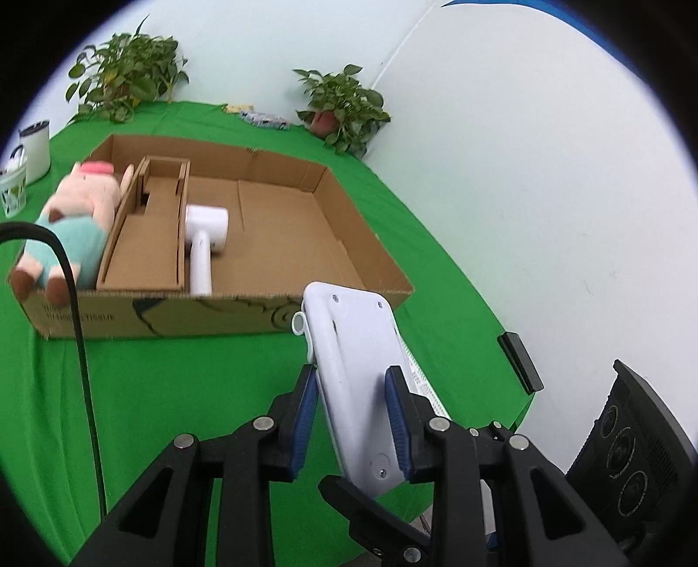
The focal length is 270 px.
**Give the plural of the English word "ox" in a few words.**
The plural is "oxen".

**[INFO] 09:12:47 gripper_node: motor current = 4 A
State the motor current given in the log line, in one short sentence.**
The logged motor current is 4 A.

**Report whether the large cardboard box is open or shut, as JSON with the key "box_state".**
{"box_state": "open"}

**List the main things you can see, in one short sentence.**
I can see a cardboard box, a plush toy, a white hair dryer, two leafy plants, cups on the left, and a white object held by a black and blue gripper.

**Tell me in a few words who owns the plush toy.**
Can't tell from the photo.

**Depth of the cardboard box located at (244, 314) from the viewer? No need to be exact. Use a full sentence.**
The cardboard box located at (244, 314) appears at a camera distance of 24cm.

